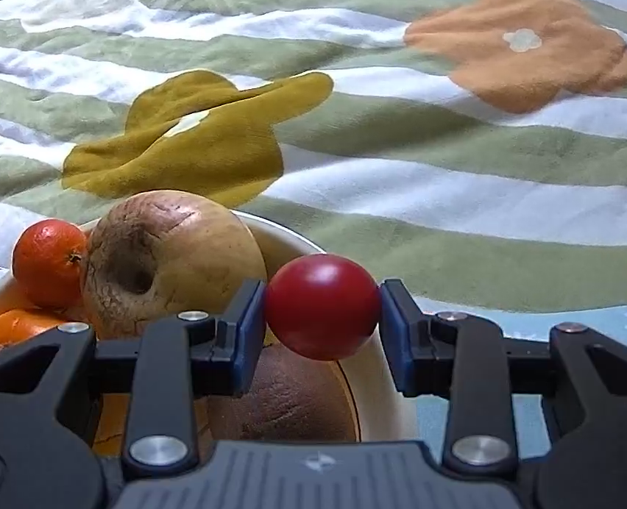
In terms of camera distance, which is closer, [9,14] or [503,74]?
[503,74]

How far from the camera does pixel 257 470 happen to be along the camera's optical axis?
0.059 meters

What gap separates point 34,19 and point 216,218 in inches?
31.78

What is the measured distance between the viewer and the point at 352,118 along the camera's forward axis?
0.525 metres

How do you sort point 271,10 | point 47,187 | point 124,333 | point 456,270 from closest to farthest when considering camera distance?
point 124,333 < point 456,270 < point 47,187 < point 271,10

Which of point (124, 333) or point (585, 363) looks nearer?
point (585, 363)

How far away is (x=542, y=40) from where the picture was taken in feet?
1.911

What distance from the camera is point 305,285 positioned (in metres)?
0.132

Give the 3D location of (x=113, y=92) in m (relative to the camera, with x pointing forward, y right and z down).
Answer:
(0.638, -0.254, -0.198)

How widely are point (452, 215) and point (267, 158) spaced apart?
0.599 feet

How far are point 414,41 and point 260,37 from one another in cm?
19.5

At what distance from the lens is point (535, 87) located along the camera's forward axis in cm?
53.8

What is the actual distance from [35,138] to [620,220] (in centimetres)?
65.5

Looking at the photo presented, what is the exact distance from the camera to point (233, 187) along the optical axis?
0.516 m

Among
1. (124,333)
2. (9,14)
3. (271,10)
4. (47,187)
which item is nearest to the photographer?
(124,333)

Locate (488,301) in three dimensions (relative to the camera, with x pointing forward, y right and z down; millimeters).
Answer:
(427, 139, 40)

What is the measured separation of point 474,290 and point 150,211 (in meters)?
0.313

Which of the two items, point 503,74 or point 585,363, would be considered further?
point 503,74

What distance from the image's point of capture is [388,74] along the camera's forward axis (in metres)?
0.565

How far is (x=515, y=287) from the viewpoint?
429 mm

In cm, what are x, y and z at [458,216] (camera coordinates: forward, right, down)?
(47.4, 12.8, -3.2)

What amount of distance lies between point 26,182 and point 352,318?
21.65 inches

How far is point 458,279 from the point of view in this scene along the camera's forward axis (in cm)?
44.2
